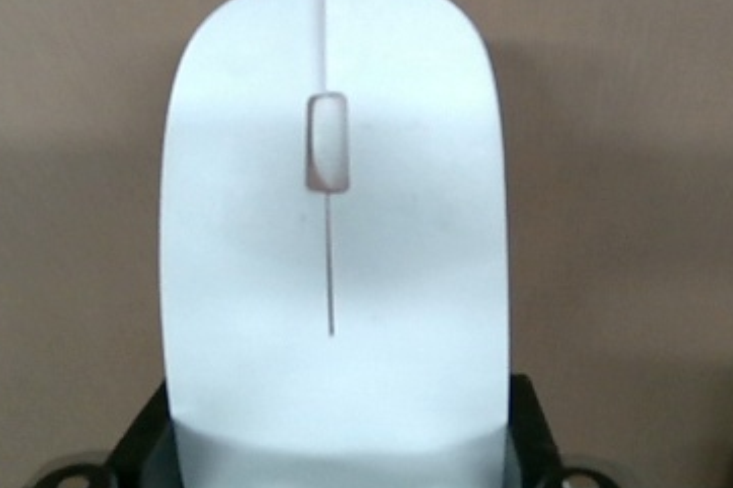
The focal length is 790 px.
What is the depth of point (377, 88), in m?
0.12
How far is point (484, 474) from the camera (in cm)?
13.1
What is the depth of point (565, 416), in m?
0.19
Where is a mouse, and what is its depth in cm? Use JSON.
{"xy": [335, 207], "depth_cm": 12.4}
